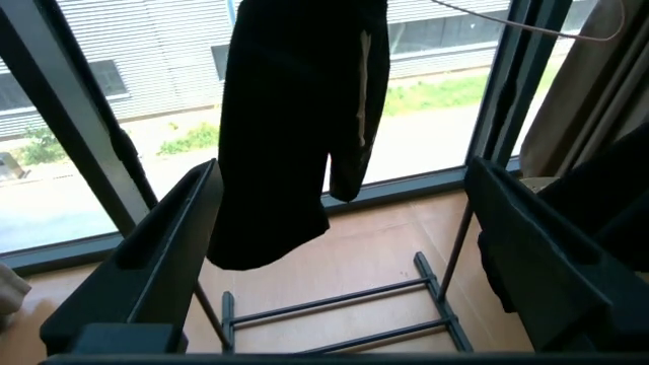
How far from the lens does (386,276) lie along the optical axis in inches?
48.90

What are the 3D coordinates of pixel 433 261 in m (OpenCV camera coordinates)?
(0.440, 0.304, 1.276)

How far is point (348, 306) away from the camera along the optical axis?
1.169 metres

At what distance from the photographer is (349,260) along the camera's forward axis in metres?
1.301

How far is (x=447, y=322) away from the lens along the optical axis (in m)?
1.101

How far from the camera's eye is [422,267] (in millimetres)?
1244

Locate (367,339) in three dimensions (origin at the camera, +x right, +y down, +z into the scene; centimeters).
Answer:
(15.5, 51.5, 107.6)

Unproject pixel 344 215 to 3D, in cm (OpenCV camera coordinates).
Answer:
(10.5, 14.3, 146.2)

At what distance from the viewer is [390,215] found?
1448 mm

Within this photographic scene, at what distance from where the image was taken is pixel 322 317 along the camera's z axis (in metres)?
1.145

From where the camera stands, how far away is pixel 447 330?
1.095 metres

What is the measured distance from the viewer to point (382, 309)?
1153mm
